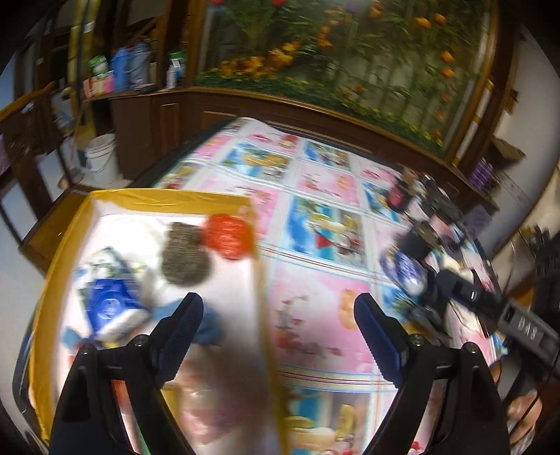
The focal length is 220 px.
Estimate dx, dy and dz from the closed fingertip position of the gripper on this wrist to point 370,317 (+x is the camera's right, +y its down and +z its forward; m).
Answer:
(0.042, 0.003, -0.043)

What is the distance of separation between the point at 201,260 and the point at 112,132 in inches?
78.19

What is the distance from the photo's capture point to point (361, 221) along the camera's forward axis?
364 mm

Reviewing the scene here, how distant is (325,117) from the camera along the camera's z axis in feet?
3.588

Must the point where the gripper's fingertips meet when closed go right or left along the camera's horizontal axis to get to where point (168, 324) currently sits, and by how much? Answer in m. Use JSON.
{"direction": "left", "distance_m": 0.047}

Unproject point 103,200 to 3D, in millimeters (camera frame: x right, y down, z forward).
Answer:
(-240, -49, 219)

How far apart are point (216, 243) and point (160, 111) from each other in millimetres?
1377

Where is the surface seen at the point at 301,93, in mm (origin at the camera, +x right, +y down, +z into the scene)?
(136, -852, 1088)

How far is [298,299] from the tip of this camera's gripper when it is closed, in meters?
0.117

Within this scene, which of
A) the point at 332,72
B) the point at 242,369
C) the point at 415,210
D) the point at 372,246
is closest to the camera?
the point at 242,369

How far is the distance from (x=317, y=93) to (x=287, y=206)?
1120 millimetres

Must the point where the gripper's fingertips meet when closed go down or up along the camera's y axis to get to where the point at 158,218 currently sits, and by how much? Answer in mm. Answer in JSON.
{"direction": "up", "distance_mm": 58}

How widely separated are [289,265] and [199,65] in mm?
1450

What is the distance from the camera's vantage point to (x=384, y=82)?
3.109 feet

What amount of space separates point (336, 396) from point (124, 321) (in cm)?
20.5

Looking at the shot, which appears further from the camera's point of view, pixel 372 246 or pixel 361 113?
pixel 361 113

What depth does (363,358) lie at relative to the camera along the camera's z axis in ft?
0.648

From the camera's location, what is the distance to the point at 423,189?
557mm

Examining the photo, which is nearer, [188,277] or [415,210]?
[188,277]

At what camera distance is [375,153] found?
117.7 cm

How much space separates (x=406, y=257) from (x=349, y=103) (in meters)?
1.181

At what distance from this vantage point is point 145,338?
0.066 metres

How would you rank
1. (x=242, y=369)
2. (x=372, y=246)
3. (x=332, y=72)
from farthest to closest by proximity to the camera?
1. (x=332, y=72)
2. (x=372, y=246)
3. (x=242, y=369)

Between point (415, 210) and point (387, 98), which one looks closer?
point (415, 210)

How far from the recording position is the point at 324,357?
0.194 meters

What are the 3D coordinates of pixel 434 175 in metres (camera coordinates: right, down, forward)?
(1.065, -0.414, 1.157)

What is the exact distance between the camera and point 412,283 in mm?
256
